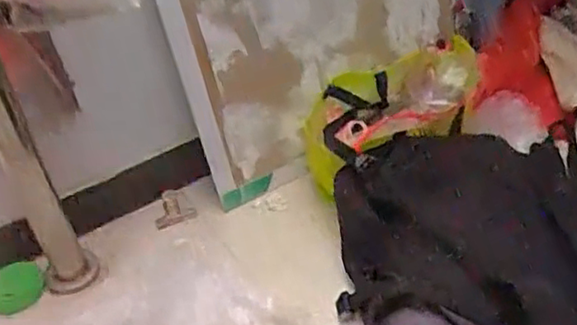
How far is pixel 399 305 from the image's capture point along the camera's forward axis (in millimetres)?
1034

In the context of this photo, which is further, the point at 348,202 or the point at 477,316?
the point at 348,202

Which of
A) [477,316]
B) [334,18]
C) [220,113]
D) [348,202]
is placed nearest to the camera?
[477,316]

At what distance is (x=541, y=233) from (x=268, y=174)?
20.74 inches

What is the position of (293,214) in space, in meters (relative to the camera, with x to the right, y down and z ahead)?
(0.010, 0.102, 1.276)

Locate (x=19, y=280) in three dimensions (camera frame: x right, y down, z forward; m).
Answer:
(-0.471, 0.207, 1.148)

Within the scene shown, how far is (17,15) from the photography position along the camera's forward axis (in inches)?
34.57

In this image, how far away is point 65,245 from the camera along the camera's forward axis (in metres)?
1.18

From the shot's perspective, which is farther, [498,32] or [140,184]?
[498,32]

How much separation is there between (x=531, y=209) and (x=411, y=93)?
0.37 m

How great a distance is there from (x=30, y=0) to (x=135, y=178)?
0.55 metres

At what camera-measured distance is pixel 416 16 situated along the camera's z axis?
1384mm

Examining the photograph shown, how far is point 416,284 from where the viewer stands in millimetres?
1042

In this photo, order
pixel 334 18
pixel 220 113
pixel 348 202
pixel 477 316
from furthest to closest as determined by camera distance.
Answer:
1. pixel 334 18
2. pixel 220 113
3. pixel 348 202
4. pixel 477 316

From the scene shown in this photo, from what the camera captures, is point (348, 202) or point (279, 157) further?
point (279, 157)

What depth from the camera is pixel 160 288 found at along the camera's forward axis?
115.6 centimetres

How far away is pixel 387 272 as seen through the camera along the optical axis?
106.3cm

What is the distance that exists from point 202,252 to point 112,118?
12.03 inches

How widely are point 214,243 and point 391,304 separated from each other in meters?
0.37

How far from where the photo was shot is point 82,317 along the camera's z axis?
3.598ft

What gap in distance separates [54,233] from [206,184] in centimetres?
31.1

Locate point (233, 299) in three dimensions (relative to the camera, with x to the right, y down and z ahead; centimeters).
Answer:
(-9.4, 23.3, 111.4)

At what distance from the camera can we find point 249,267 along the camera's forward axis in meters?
1.19
